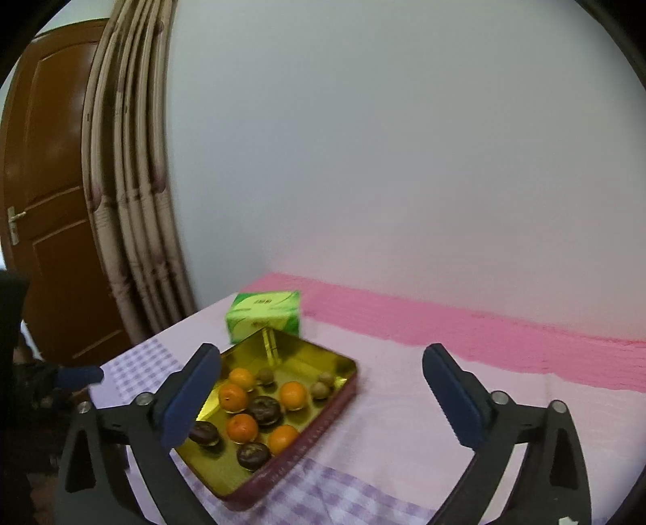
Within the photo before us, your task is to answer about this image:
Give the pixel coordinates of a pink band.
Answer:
(485,335)

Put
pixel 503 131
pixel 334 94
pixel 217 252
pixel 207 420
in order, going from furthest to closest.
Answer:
pixel 217 252 → pixel 334 94 → pixel 503 131 → pixel 207 420

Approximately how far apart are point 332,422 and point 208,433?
0.487ft

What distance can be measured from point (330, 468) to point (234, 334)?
0.288 metres

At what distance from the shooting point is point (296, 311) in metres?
0.411

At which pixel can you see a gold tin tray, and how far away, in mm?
(323, 424), 237 mm

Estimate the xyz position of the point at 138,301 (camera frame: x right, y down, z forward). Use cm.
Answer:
(-87.9, 13.3, 96.2)

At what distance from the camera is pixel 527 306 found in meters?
0.370

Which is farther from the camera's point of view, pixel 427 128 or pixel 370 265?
pixel 370 265

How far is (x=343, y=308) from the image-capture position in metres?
0.525

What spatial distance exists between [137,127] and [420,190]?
1214mm

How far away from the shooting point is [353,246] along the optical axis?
1.860 feet

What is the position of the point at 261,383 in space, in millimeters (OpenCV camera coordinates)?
(-85, 160, 331)

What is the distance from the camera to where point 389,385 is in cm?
31.4

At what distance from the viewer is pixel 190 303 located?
1191 mm

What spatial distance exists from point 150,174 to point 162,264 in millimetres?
453

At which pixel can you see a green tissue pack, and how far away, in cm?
(265, 315), 40.9 cm

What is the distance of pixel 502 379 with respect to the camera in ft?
0.897

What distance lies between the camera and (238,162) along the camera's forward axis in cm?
68.3

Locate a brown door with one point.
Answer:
[49, 182]

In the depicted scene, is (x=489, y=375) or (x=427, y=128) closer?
(x=489, y=375)
